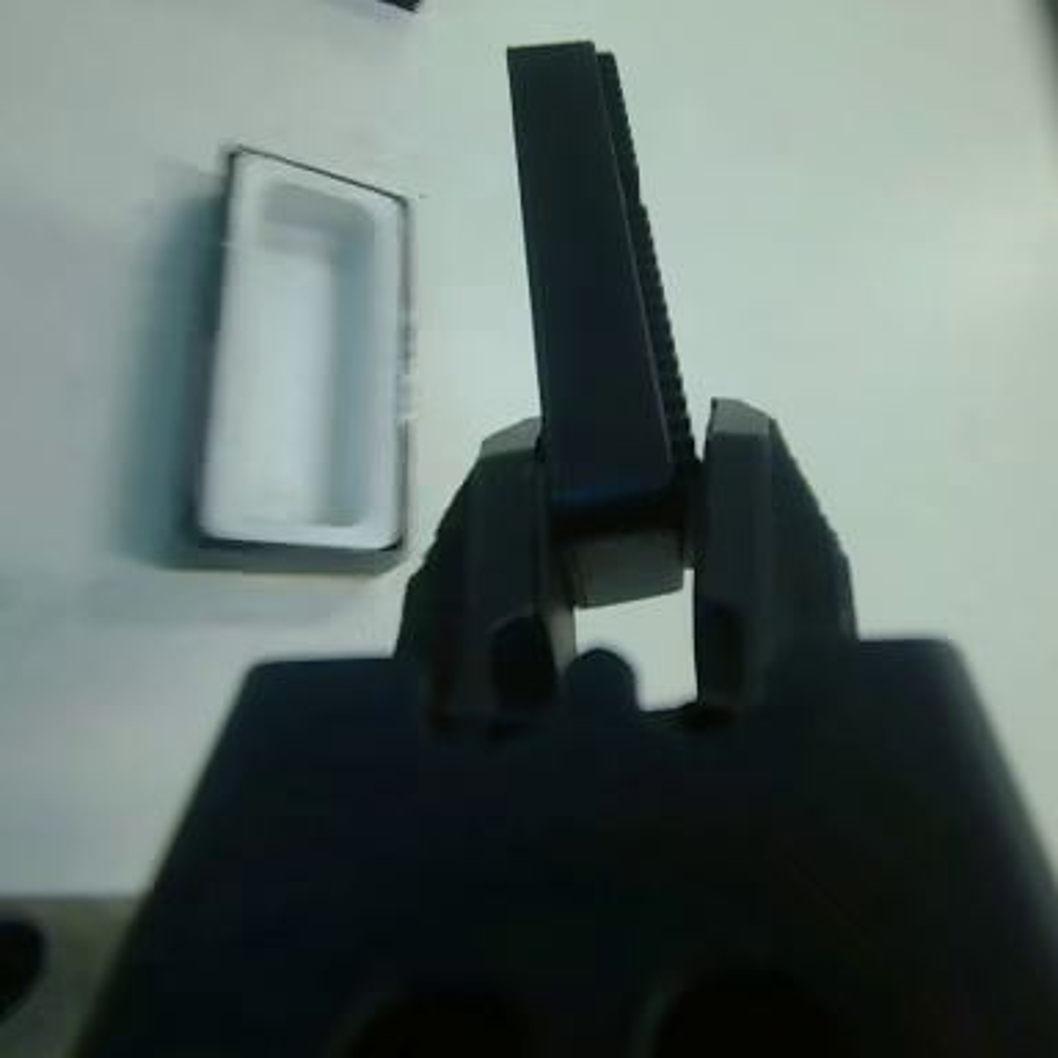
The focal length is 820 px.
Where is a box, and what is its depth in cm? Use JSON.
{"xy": [301, 351], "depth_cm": 22.7}
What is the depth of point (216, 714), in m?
0.19
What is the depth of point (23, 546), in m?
0.18
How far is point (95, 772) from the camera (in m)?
0.17
